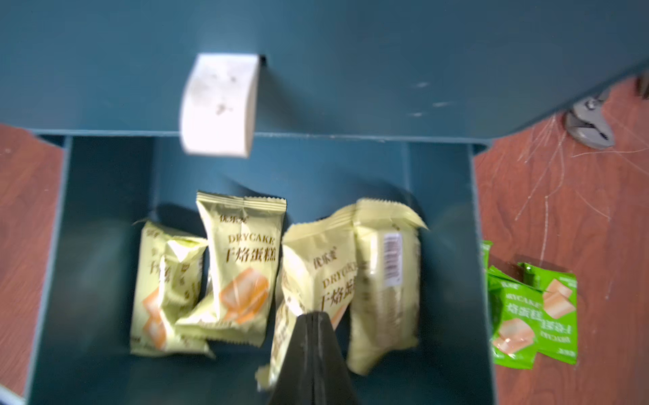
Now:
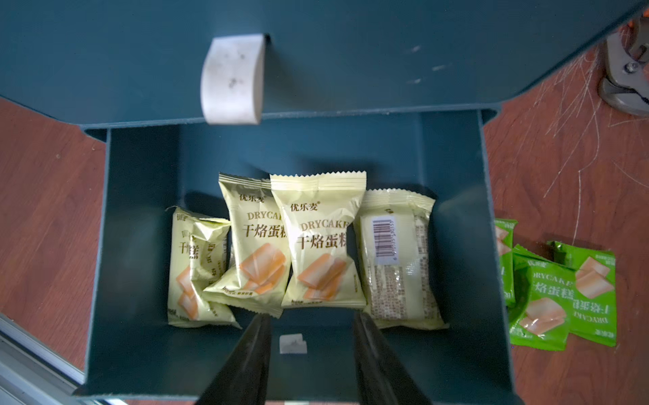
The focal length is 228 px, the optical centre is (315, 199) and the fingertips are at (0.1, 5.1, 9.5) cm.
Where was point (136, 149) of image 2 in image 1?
[101, 158]
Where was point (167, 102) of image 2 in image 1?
[138, 114]
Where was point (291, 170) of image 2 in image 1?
[275, 188]
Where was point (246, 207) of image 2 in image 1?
[227, 228]
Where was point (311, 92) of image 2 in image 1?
[306, 115]
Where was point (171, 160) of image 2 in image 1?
[142, 169]
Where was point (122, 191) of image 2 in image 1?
[82, 203]
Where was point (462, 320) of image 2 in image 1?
[445, 341]
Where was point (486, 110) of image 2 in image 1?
[478, 145]
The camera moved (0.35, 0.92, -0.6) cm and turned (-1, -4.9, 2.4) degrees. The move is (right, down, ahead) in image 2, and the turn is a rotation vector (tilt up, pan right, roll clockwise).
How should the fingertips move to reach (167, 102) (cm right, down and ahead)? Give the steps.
Same point in image 1: (138, 114)
Lens distortion: small
Corrected for the turn = (138, 114) rotated by (1, 4.9, -2.4) degrees = (163, 121)
Disparity in y = 121 - 102 = 19 px
Pixels from centre = 121 - 199 = -78 px
Depth = (focal length * move down - pixels from centre * move ahead) / disparity = (228 * 0.92 - (-78) * (-0.6)) / 19 = (209.76 - 46.8) / 19 = 162.96 / 19 = 8.6 cm
Right of the camera ≈ -5.6 cm
Down from the camera ≈ -3.4 cm
Offset = (right, down, depth) - fingertips = (-5.6, -3.4, 8.6) - (0.1, 5.1, 9.5) = (-5.7, -8.5, -0.9) cm
Between the fingers? no
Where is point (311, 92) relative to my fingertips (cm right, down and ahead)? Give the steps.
Same point in image 1: (306, 115)
Lens distortion: small, but non-square pixels can throw off triangulation
Estimated depth ≈ 8.1 cm
Right of the camera ≈ -0.1 cm
Down from the camera ≈ -3.6 cm
Offset = (right, down, depth) - fingertips = (-0.1, -3.6, 8.1) - (0.1, 5.1, 9.5) = (-0.2, -8.7, -1.4) cm
Between the fingers? no
